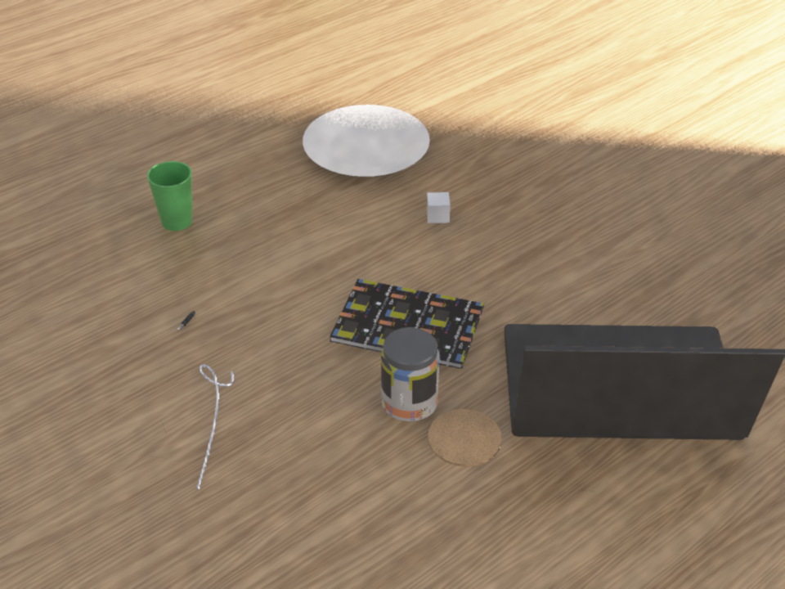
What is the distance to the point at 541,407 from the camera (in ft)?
4.957

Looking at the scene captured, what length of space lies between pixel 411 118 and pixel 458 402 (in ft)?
2.275

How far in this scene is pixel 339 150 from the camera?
2.071 m

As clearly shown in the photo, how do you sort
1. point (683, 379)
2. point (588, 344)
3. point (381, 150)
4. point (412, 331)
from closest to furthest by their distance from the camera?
point (683, 379) → point (412, 331) → point (588, 344) → point (381, 150)

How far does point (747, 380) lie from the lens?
145.3cm

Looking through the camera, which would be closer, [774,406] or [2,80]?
[774,406]

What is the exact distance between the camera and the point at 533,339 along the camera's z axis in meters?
1.695

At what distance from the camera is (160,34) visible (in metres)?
2.389

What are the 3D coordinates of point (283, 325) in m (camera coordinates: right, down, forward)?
(-0.163, 0.046, 1.736)

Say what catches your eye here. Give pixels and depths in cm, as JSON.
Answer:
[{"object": "jar", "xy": [410, 374], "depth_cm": 152.7}]

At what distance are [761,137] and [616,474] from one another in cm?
87.0

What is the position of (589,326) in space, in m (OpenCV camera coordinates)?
(0.290, 0.048, 1.716)

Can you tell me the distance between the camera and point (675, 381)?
145.8 cm

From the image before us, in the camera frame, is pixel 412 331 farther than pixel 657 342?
No

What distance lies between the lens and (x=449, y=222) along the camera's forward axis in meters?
1.921

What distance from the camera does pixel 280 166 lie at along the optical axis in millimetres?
2041

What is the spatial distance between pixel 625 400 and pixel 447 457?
0.243 m

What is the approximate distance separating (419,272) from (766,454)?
1.929ft
